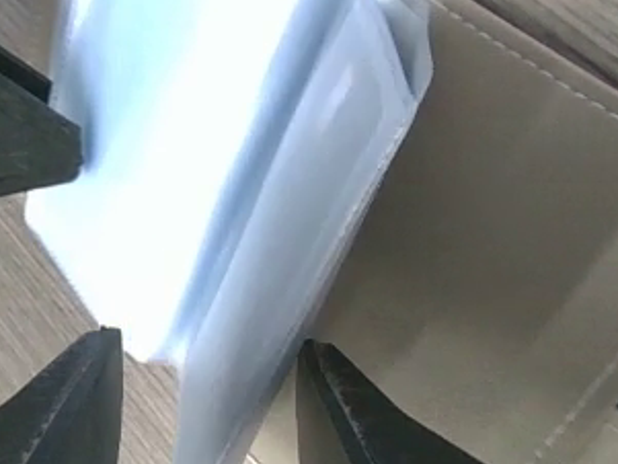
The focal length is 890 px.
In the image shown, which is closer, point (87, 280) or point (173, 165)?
point (173, 165)

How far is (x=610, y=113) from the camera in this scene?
142mm

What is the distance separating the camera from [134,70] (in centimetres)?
18.1

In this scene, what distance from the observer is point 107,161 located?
192 mm

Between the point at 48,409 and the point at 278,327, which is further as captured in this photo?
the point at 278,327

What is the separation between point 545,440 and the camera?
6.15 inches

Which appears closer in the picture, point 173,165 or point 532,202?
point 532,202

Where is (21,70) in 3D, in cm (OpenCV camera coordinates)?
(-6.5, -3.6, 19.6)

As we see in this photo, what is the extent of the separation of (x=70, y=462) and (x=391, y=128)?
0.076 m

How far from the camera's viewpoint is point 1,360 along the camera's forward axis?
25.6 centimetres

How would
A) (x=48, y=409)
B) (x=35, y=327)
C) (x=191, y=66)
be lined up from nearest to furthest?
(x=48, y=409)
(x=191, y=66)
(x=35, y=327)

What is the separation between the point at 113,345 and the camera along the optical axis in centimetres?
13.8

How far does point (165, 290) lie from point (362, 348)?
0.142 ft

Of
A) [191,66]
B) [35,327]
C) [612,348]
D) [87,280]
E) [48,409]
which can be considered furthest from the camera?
[35,327]

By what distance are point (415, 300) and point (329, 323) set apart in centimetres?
2.1

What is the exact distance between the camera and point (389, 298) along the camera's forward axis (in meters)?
0.171

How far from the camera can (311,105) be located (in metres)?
0.158

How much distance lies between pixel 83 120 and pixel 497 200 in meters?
0.093

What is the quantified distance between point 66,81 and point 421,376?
102 mm

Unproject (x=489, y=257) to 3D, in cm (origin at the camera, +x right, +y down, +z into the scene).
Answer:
(3.1, 0.5, 15.7)

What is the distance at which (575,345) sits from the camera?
0.493 feet

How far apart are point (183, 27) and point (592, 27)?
0.074m

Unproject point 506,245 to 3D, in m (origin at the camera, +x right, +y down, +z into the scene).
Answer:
(0.033, 0.002, 0.155)
